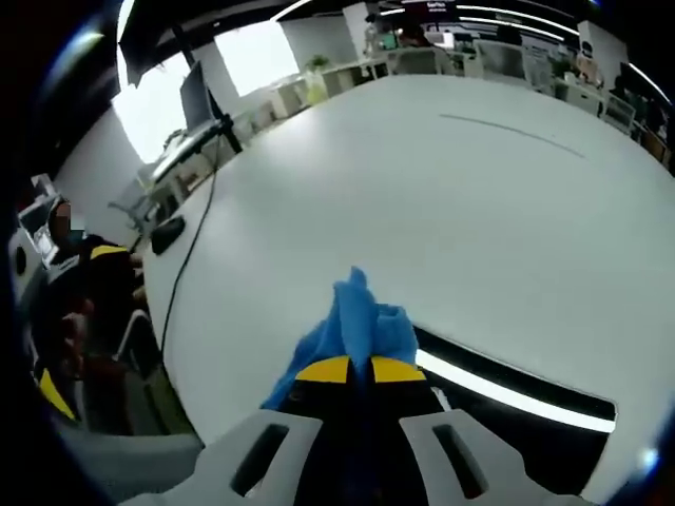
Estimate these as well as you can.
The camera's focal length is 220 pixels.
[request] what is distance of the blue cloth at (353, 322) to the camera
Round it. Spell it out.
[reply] eleven centimetres
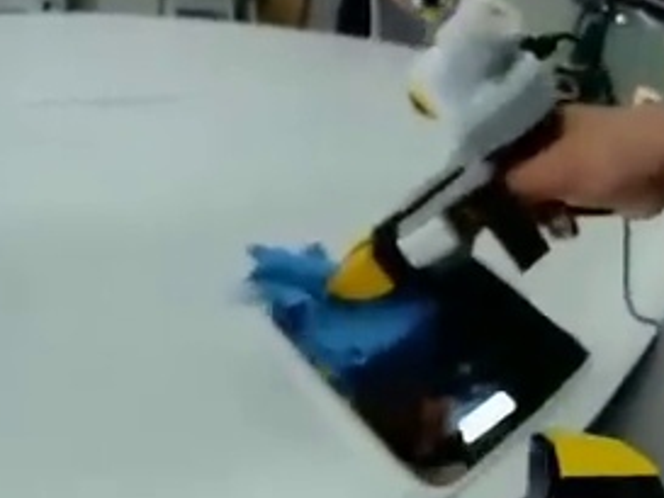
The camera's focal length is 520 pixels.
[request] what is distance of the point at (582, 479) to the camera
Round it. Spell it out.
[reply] nine centimetres
